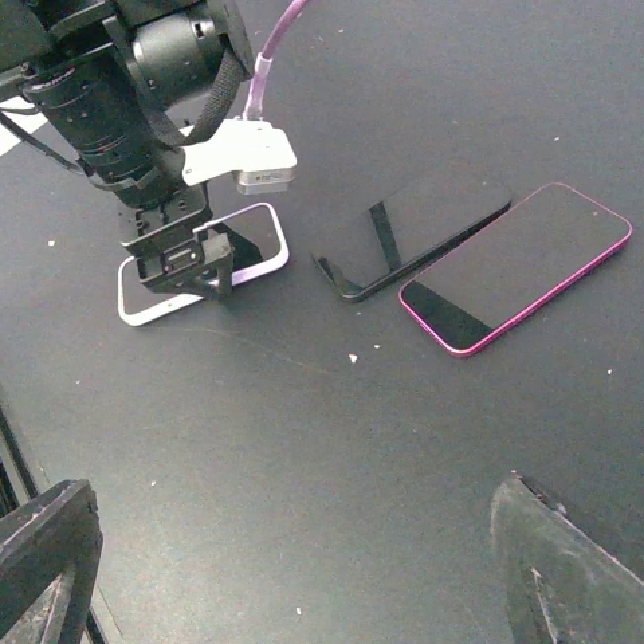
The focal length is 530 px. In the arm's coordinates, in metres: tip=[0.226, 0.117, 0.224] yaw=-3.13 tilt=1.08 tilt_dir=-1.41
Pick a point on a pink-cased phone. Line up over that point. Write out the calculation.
Pink-cased phone: pixel (493, 332)
Going straight down, the gripper lands at: (411, 623)
Offset right in the image ≈ 0.072 m
Offset up in the image ≈ 0.160 m
Image right, in the arm's axes = (cos(yaw), sin(yaw)) = (cos(-3.13), sin(-3.13)) = (-1.000, -0.012)
Image up, in the arm's axes = (-sin(yaw), cos(yaw)) = (0.012, -1.000)
Move = offset right * image right + offset up * image up = 0.072 * (-1.000, -0.012) + 0.160 * (0.012, -1.000) = (-0.070, -0.161) m
Target = tip + move = (0.226, 0.117) + (-0.070, -0.161) = (0.156, -0.044) m
Distance to move = sqrt((-0.070)^2 + (-0.161)^2) = 0.176 m
Lined up before the move (within 0.02 m)? 0.176 >= 0.02, so no
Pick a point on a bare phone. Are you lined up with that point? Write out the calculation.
Bare phone: pixel (552, 238)
Going straight down, the gripper lands at: (411, 623)
Offset right in the image ≈ 0.125 m
Offset up in the image ≈ 0.225 m
Image right, in the arm's axes = (cos(yaw), sin(yaw)) = (cos(-3.13), sin(-3.13)) = (-1.000, -0.012)
Image up, in the arm's axes = (-sin(yaw), cos(yaw)) = (0.012, -1.000)
Move = offset right * image right + offset up * image up = 0.125 * (-1.000, -0.012) + 0.225 * (0.012, -1.000) = (-0.122, -0.227) m
Target = tip + move = (0.226, 0.117) + (-0.122, -0.227) = (0.104, -0.110) m
Distance to move = sqrt((-0.122)^2 + (-0.227)^2) = 0.258 m
Lined up (within 0.02 m)? 0.258 >= 0.02, so no
